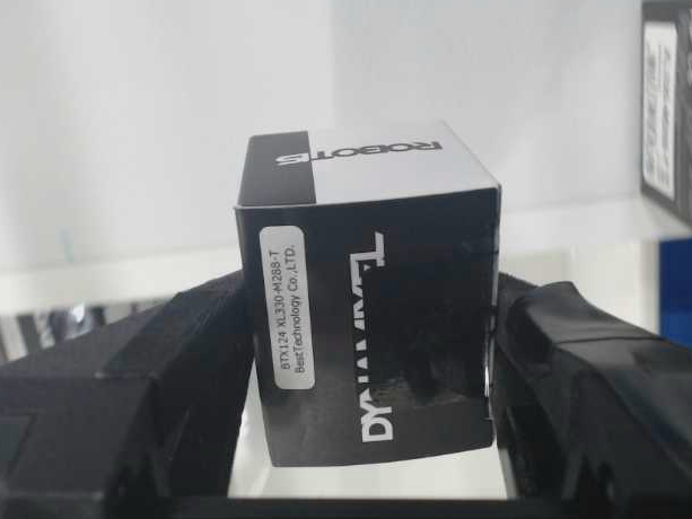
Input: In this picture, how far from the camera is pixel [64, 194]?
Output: The camera is 24.5cm from pixel [64, 194].
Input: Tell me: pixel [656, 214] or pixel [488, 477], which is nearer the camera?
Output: Pixel [656, 214] is nearer the lens.
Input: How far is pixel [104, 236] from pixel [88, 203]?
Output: It's about 1.2cm.
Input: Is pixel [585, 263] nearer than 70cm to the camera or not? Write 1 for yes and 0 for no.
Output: 1
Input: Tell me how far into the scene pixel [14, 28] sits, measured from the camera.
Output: About 22.8cm from the camera.
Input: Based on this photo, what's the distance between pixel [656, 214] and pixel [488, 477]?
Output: approx 17.1cm
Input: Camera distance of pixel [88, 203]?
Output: Roughly 24.5cm.
